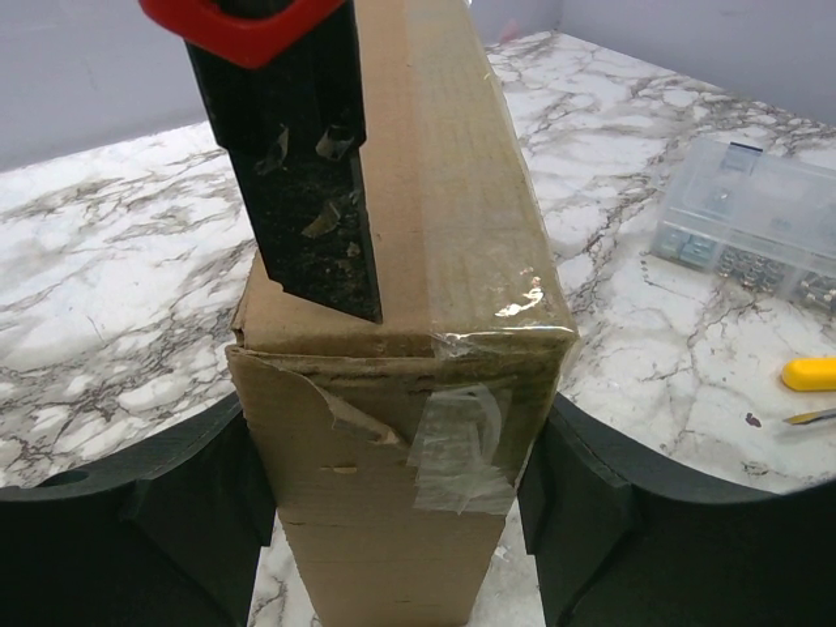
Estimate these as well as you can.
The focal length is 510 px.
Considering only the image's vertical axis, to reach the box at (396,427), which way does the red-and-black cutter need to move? Down.
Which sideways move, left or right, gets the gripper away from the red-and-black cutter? Right.
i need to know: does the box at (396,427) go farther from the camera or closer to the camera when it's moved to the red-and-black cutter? Closer.
